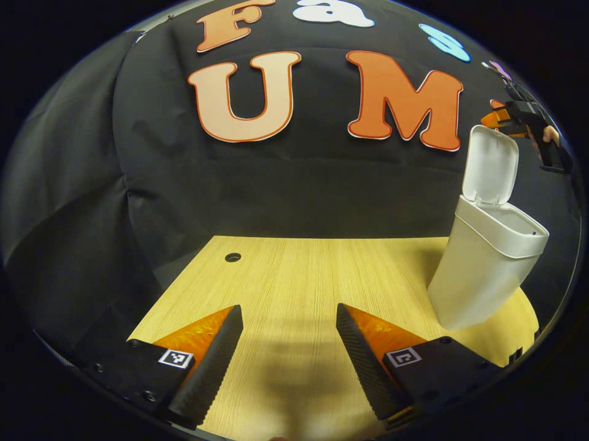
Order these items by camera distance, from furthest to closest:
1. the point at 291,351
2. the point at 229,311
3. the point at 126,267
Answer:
the point at 126,267 > the point at 291,351 > the point at 229,311

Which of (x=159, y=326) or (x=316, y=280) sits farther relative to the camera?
(x=316, y=280)

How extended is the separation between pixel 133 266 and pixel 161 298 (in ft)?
0.693

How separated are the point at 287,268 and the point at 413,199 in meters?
0.452

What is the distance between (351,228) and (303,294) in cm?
28.9

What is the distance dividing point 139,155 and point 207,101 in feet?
0.972

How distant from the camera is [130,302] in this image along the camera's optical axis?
44.3 cm

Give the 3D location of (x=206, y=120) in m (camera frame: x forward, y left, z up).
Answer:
(0.430, 0.235, 0.308)

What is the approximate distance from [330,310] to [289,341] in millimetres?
123

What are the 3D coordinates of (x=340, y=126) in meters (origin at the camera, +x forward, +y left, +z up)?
(0.435, -0.117, 0.269)

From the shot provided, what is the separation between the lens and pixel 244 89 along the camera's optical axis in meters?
0.386

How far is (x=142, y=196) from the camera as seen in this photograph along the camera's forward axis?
1.644ft

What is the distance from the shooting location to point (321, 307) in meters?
0.396

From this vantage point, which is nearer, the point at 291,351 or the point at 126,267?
the point at 291,351

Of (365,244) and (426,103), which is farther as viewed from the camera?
(365,244)

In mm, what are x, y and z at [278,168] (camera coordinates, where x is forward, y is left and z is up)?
(510, 41, 158)

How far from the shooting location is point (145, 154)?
0.457m

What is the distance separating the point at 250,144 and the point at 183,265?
0.529 metres

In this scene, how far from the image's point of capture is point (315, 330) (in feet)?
1.103

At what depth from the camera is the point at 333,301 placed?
413mm

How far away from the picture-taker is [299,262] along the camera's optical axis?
0.556m

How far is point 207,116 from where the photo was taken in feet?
1.385

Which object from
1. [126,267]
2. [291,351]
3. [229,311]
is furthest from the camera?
[126,267]
